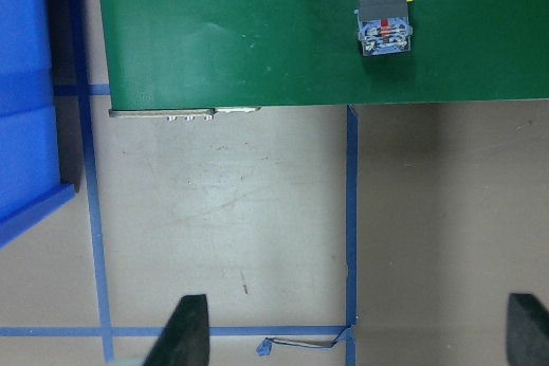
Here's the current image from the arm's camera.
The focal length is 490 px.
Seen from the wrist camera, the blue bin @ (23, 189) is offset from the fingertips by 25 centimetres to the left.
